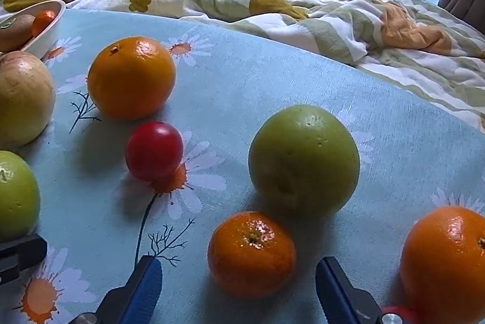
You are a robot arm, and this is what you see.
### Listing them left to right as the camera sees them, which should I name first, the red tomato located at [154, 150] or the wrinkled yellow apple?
The wrinkled yellow apple

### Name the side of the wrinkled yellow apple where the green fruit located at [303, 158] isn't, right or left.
Left

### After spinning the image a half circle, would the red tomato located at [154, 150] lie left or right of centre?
Right

